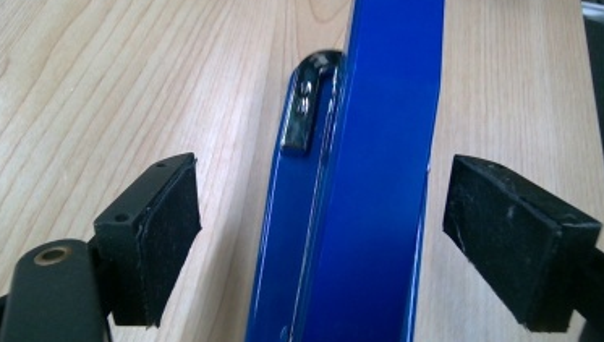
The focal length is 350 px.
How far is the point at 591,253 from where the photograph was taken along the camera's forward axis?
0.063m

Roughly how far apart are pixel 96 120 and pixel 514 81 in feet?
0.596

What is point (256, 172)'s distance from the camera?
0.135 meters

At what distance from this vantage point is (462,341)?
0.117m

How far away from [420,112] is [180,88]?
0.103 m

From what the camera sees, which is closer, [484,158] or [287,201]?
[287,201]

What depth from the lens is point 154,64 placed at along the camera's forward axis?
0.152 m

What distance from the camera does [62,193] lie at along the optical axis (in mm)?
126

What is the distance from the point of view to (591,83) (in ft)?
0.540

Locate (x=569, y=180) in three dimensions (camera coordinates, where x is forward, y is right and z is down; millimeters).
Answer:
(143, 106, 4)

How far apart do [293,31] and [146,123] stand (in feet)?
0.260

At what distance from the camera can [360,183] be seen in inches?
3.31

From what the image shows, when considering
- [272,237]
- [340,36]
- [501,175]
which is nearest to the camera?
[501,175]

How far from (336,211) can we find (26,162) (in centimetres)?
12.4

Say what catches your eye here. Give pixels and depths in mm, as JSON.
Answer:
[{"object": "blue stapler", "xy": [365, 177], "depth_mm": 84}]

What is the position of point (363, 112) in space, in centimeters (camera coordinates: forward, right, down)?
(8.6, 1.5, -1.4)

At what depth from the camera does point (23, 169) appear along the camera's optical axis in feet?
0.422
